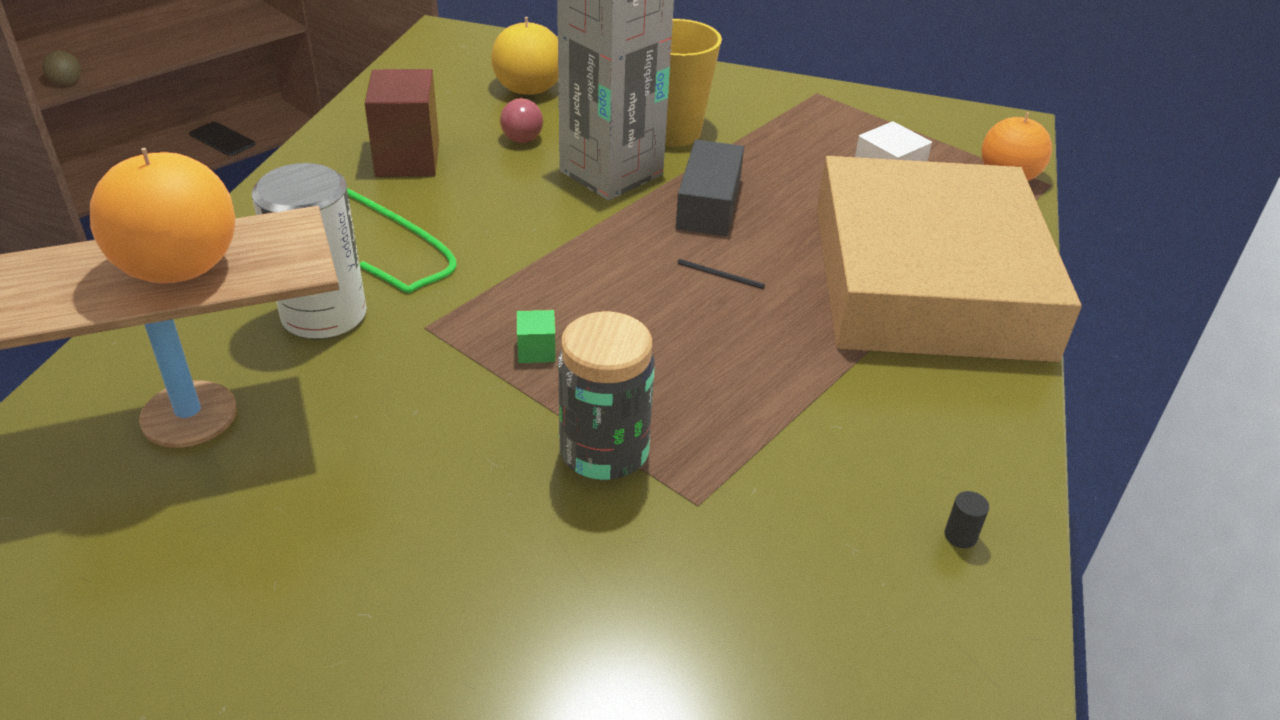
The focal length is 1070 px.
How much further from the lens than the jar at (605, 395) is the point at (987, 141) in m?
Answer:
about 0.359m
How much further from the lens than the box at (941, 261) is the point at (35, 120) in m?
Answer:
about 0.835m
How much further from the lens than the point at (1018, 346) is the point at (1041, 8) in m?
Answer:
about 2.417m
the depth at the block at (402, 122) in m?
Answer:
about 0.975m
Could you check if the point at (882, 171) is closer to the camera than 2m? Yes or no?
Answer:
yes
